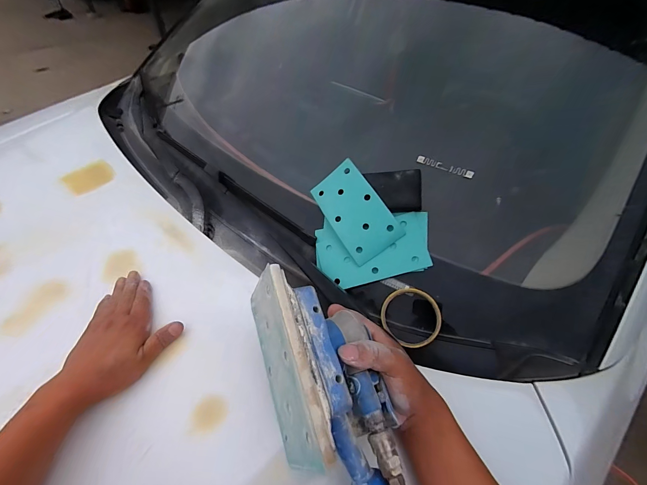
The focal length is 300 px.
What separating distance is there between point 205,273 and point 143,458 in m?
0.271

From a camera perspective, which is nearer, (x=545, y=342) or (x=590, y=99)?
(x=545, y=342)

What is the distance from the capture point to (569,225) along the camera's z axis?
1.912ft

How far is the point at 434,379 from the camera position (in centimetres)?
56.7

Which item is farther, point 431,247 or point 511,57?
point 431,247

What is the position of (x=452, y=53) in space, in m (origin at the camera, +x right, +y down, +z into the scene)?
(0.417, -0.609, 0.970)

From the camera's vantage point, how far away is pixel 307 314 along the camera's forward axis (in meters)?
0.304

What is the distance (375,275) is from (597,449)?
0.402 m

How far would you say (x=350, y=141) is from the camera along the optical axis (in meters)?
1.247

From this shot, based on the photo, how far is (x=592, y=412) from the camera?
0.427 meters

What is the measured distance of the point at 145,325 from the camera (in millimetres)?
437

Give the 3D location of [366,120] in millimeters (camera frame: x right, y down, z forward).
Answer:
(170, -482, 1187)

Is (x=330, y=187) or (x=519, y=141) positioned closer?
(x=330, y=187)

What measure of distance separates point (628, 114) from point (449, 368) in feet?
1.932

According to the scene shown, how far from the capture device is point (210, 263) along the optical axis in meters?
0.545

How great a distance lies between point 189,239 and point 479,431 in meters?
0.596

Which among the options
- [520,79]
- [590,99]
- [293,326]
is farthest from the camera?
[520,79]

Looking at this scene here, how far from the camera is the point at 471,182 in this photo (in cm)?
95.7

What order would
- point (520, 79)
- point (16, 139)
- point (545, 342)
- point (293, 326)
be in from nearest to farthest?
1. point (293, 326)
2. point (545, 342)
3. point (520, 79)
4. point (16, 139)

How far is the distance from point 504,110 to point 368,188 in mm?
632

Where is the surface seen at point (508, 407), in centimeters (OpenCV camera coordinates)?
(27.1, 24.2, 44.1)

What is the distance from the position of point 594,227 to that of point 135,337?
74.4 centimetres

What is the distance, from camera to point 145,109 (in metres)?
1.022
